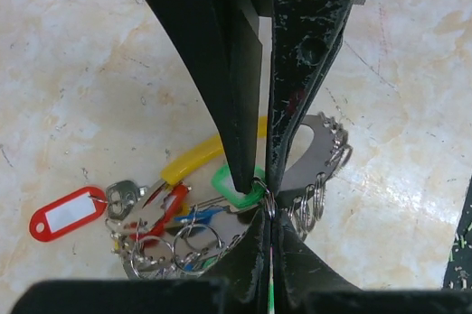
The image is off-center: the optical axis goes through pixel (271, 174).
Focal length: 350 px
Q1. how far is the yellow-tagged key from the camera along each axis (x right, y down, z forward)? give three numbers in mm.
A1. (-40, -16, 226)

